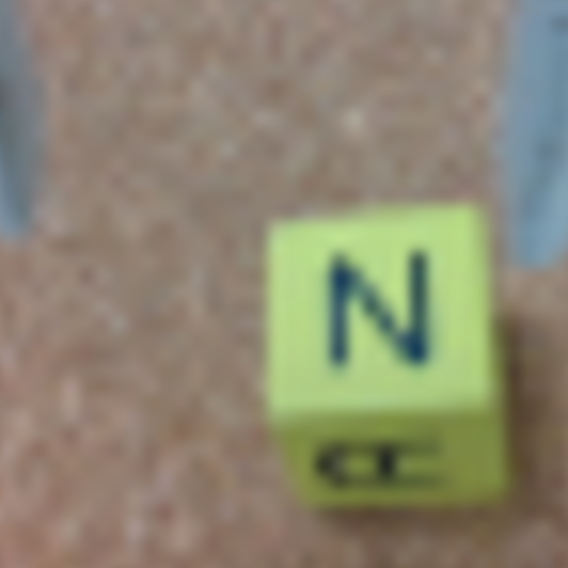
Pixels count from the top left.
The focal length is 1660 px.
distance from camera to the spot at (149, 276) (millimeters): 300
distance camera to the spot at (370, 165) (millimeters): 303
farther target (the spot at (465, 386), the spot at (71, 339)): spot at (71, 339)
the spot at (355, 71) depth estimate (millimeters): 315
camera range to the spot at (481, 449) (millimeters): 253
